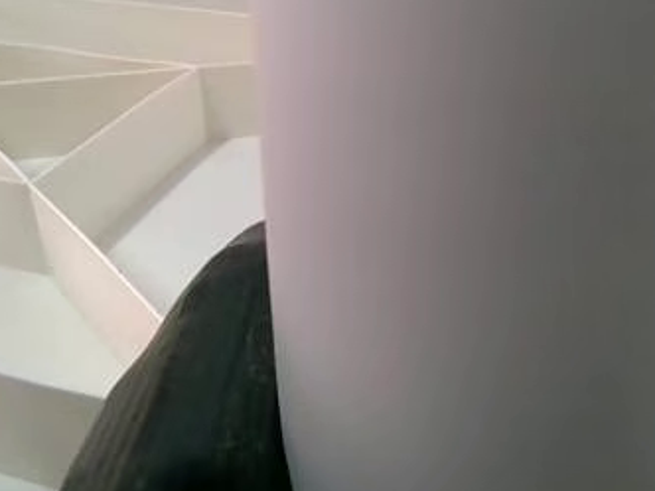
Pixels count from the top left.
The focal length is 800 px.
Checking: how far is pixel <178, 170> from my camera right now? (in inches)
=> 13.1 inches
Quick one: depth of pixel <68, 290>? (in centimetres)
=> 26.7 centimetres
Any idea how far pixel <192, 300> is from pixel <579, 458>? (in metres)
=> 0.034 metres
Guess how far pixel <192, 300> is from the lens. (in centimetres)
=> 7.0 centimetres
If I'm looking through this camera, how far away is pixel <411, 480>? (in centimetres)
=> 5.6 centimetres
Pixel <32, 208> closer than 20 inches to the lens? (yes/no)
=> yes
